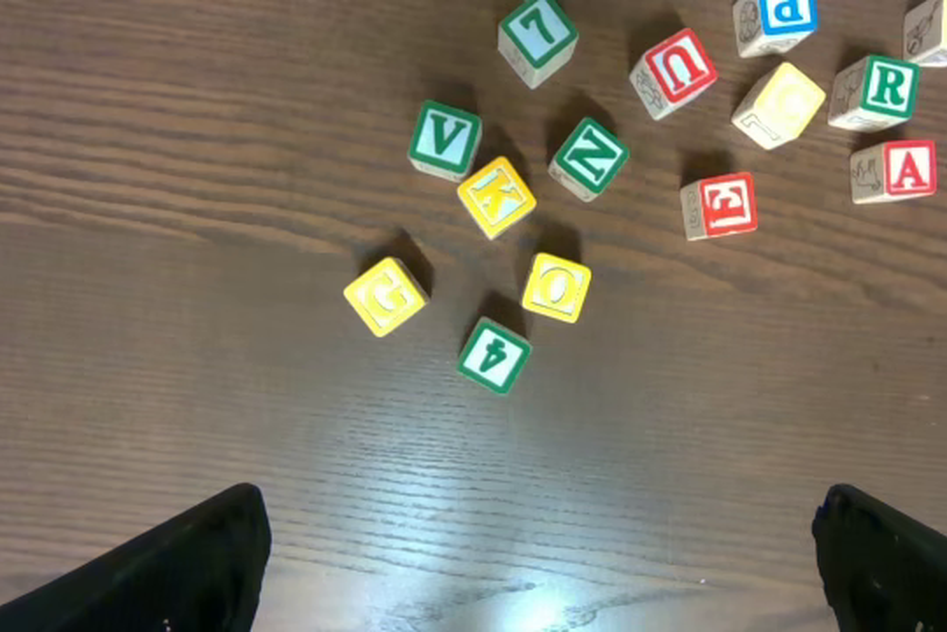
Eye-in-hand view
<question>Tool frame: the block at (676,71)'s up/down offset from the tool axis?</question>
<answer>2.2 inches up</answer>
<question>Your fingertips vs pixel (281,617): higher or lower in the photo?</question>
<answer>higher</answer>
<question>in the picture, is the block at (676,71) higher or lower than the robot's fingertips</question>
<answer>higher</answer>
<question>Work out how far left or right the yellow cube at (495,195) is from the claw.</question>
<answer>0.8 inches left</answer>
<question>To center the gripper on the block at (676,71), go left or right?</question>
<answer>right</answer>
